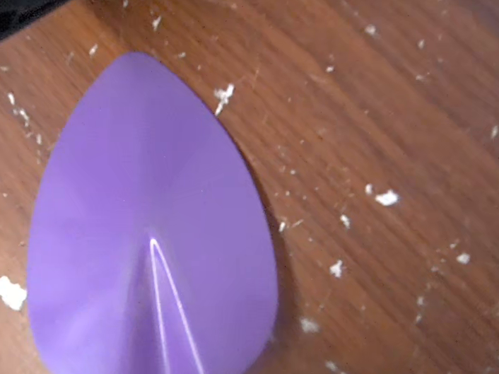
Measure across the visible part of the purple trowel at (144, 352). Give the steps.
Actual span ≈ 7.1 cm
Opposite edges: (39, 352), (260, 352)
Apparent span = 260 − 39 = 221 px
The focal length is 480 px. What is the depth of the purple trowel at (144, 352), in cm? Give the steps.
Distance = focal length × actual span / apparent span = 480 × 7.1 / 221 = 15.4 cm
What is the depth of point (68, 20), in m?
0.170
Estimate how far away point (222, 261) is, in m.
0.148
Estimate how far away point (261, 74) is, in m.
0.157
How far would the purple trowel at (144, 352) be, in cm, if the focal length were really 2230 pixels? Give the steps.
Distance = focal length × actual span / apparent span = 2230 × 7.1 / 221 = 71.6 cm
